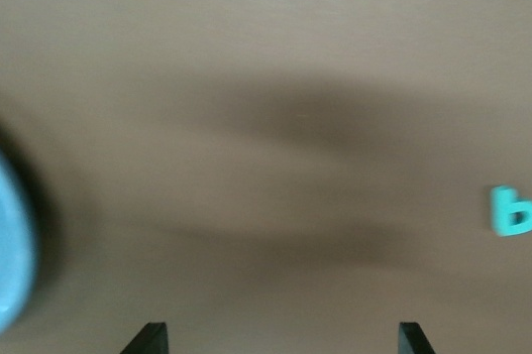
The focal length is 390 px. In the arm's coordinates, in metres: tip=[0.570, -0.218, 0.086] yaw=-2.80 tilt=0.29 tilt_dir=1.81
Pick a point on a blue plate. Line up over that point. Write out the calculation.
Blue plate: at (8, 224)
Spot straight below the gripper: (296, 225)
Gap right in the picture ~ -0.182 m
Gap up in the picture ~ 0.006 m
Picture right, in the arm's axes = (cos(yaw), sin(yaw)) = (cos(-2.80), sin(-2.80)) = (-0.942, -0.335)
Picture up, in the arm's axes = (-sin(yaw), cos(yaw)) = (0.335, -0.942)
Move = gap right * picture right + gap up * picture up = -0.182 * (-0.942, -0.335) + 0.006 * (0.335, -0.942) = (0.173, 0.055) m
Goal = tip + move = (0.570, -0.218) + (0.173, 0.055) = (0.743, -0.163) m
Distance to move = sqrt(0.173**2 + 0.055**2) = 0.182 m
Lined up to begin with (within 0.02 m)? 0.182 >= 0.02, so no
